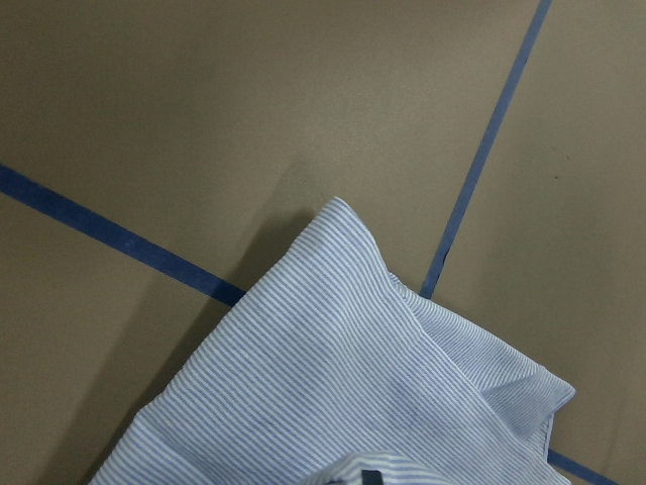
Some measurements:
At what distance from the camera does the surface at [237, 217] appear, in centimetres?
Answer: Estimated at 23.0 cm.
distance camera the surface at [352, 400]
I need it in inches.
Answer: I'd estimate 9.4 in.
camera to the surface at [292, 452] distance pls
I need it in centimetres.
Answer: Its depth is about 22.2 cm.
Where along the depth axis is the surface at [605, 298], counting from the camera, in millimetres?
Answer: Approximately 376 mm.
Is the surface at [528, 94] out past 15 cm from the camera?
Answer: yes
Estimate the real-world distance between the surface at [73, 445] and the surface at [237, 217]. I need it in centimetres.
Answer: Estimated: 12.1 cm.
